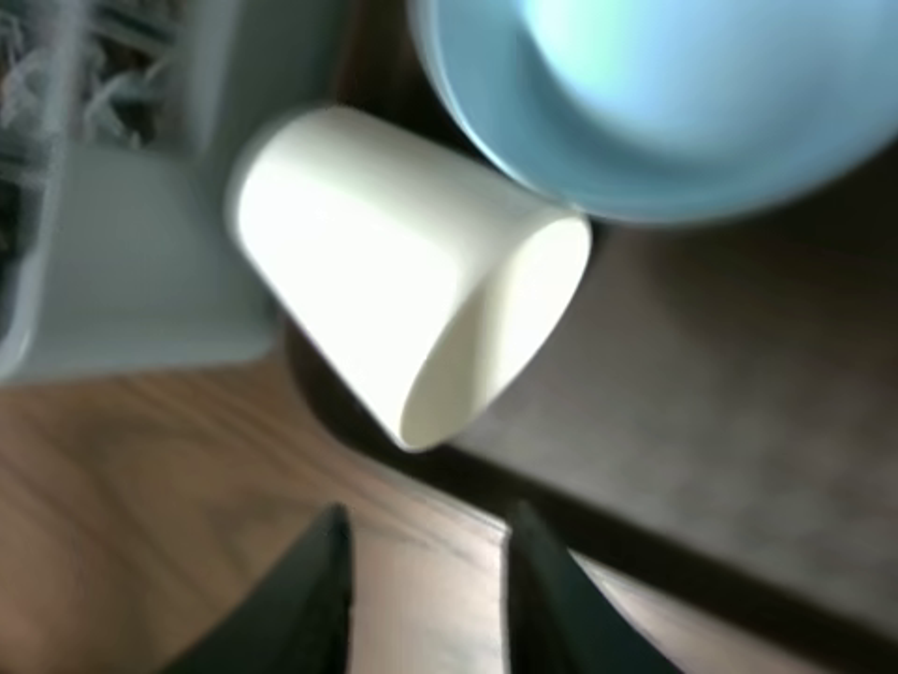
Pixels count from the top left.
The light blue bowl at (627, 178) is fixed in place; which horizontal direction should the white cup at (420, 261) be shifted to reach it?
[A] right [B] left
A
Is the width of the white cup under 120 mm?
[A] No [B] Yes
B
